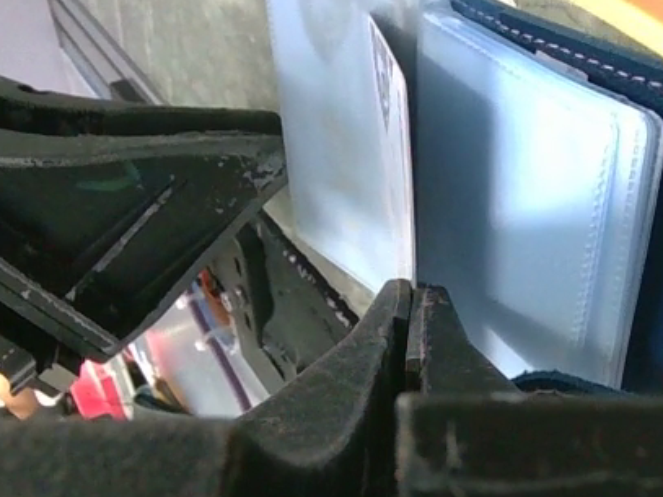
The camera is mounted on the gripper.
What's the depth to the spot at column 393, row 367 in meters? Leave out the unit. 0.105
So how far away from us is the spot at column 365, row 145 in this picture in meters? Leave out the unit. 0.182
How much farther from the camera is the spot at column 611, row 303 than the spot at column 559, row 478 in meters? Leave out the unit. 0.088
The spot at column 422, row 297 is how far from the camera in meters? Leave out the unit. 0.137
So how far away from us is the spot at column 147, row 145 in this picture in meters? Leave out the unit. 0.211
